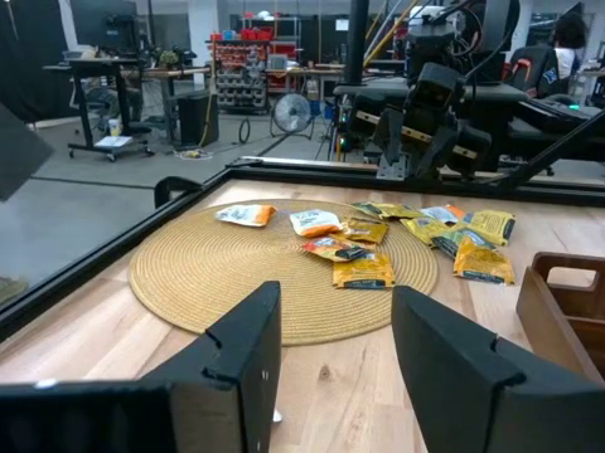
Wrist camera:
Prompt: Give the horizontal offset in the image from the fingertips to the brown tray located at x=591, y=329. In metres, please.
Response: right: 0.211

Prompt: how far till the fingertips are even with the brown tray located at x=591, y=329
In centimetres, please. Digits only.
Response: 17.3

